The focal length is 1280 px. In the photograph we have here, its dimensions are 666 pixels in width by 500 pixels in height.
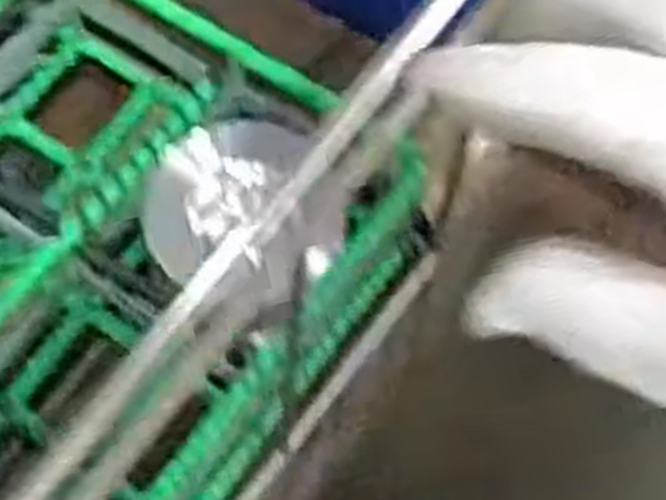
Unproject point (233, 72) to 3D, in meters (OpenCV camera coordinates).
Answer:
(-0.060, -0.108, 0.773)

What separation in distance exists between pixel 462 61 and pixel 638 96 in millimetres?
46

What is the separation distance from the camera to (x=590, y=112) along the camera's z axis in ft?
0.956

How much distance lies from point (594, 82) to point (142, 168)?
446 mm

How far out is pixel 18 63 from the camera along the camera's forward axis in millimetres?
836

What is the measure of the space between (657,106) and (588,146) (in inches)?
0.68

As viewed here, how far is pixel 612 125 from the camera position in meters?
0.288

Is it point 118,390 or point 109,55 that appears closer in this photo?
point 118,390

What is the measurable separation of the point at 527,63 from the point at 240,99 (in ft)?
1.651

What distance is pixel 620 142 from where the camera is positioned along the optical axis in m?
0.286

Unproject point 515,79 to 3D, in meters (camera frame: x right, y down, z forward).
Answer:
(0.043, -0.040, 0.304)

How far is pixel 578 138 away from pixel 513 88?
21 millimetres

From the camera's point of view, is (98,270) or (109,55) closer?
(98,270)

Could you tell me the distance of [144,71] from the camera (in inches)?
32.87

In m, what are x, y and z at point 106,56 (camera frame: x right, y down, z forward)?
(-0.151, -0.129, 0.846)

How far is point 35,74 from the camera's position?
2.769ft

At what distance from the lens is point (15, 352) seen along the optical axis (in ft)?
2.390

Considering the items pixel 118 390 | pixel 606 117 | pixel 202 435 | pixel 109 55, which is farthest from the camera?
pixel 109 55

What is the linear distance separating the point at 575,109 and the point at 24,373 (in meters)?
0.522

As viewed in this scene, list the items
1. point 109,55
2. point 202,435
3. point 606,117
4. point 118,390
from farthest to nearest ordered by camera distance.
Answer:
point 109,55, point 202,435, point 118,390, point 606,117

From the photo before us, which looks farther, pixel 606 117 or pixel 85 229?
pixel 85 229

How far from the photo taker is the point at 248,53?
0.743 metres

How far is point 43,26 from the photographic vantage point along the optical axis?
0.831 metres
